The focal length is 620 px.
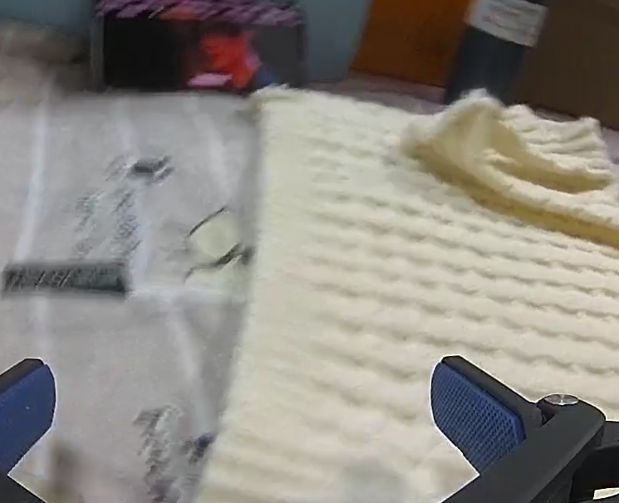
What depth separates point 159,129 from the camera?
1.037 ft

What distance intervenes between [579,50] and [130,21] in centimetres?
48.0

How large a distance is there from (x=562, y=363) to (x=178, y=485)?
0.15 meters

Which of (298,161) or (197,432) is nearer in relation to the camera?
(197,432)

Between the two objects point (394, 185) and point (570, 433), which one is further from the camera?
point (394, 185)

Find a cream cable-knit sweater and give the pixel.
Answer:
(410,275)

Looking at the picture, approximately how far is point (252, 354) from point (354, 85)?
370 mm

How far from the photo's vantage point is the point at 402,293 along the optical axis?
9.09 inches

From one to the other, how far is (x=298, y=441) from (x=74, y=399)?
65mm

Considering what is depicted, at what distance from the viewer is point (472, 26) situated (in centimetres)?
49.7

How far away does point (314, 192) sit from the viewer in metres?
0.28

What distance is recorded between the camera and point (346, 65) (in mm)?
498

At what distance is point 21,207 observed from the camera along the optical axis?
23.4 cm

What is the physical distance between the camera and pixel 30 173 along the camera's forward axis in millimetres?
255

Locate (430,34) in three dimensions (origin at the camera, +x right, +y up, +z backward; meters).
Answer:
(0.117, 0.202, -0.553)

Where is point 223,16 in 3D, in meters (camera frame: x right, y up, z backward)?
(-0.057, 0.159, -0.397)

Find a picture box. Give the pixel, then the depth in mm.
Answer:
(198, 51), 388 mm

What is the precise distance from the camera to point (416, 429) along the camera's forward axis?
0.18 metres

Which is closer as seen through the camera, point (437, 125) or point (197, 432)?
point (197, 432)

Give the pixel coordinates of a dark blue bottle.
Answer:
[510, 1]
